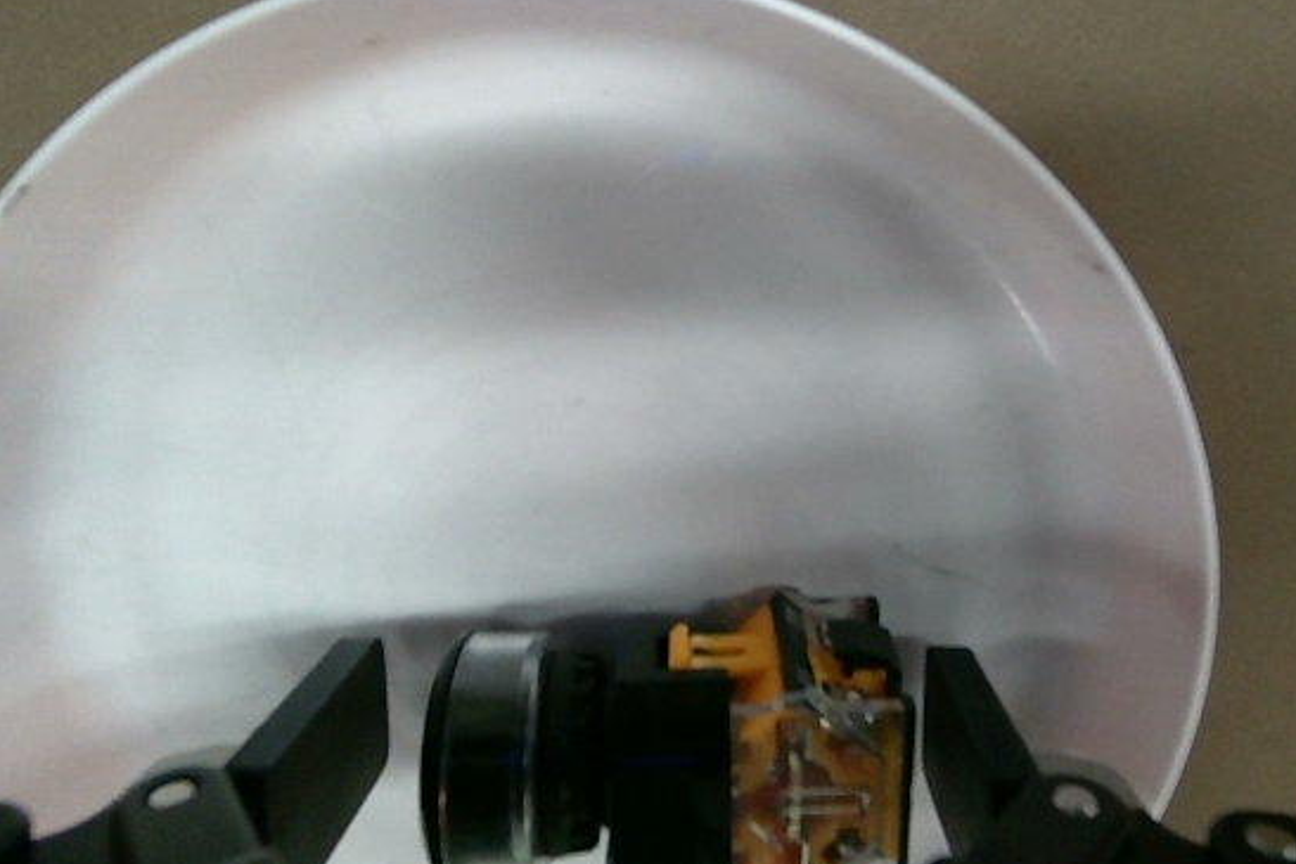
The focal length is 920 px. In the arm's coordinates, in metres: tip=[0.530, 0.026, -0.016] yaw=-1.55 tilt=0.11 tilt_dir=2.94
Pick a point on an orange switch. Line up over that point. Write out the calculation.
Orange switch: pixel (792, 756)
Going straight down, the gripper lands at: (663, 668)
Error right in the picture ≈ 0.020 m
Error up in the picture ≈ 0.011 m (measured parallel to the ground, though from here the point appears below the landing spot)
Picture right, in the arm's axes = (cos(yaw), sin(yaw)) = (cos(-1.55), sin(-1.55)) = (0.021, -1.000)
Picture up, in the arm's axes = (-sin(yaw), cos(yaw)) = (1.000, 0.021)
Move = error right × picture right + error up × picture up = 0.020 × (0.021, -1.000) + 0.011 × (1.000, 0.021) = (0.011, -0.020) m
Target = tip + move = (0.530, 0.026) + (0.011, -0.020) = (0.541, 0.006) m
Length of the move = √(0.011² + (-0.020)²) = 0.023 m
Lined up to begin with (within 0.02 m)? 0.023 ≥ 0.02, so no
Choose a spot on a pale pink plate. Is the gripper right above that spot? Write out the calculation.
Pale pink plate: pixel (576, 311)
Going straight down, the gripper lands at: (663, 668)
Error right in the picture ≈ -0.011 m
Error up in the picture ≈ 0.067 m
Picture right, in the arm's axes = (cos(yaw), sin(yaw)) = (cos(-1.55), sin(-1.55)) = (0.021, -1.000)
Picture up, in the arm's axes = (-sin(yaw), cos(yaw)) = (1.000, 0.021)
Move = error right × picture right + error up × picture up = -0.011 × (0.021, -1.000) + 0.067 × (1.000, 0.021) = (0.067, 0.012) m
Target = tip + move = (0.530, 0.026) + (0.067, 0.012) = (0.597, 0.038) m
Length of the move = √(0.067² + 0.012²) = 0.068 m
Lined up (within 0.02 m)? 0.068 ≥ 0.02, so no
